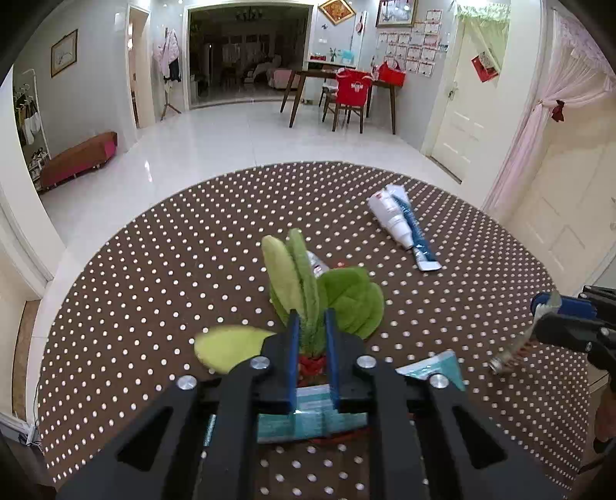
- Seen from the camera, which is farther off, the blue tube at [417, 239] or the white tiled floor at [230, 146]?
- The white tiled floor.
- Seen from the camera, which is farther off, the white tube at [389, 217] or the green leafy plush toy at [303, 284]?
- The white tube.
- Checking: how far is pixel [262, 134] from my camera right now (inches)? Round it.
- 93 in.
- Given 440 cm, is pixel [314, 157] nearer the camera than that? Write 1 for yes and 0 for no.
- 1
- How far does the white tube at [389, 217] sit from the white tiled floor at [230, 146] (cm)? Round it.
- 234 cm.
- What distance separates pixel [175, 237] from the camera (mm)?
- 192 mm.
